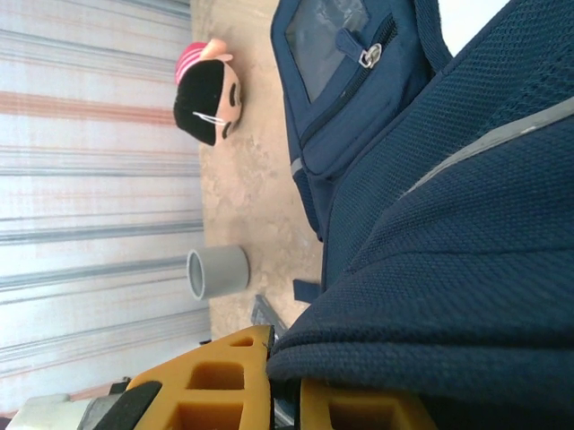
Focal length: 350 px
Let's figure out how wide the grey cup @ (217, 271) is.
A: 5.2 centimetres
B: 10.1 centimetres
B

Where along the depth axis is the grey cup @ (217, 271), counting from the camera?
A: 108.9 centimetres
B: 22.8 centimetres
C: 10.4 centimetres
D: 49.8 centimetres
D

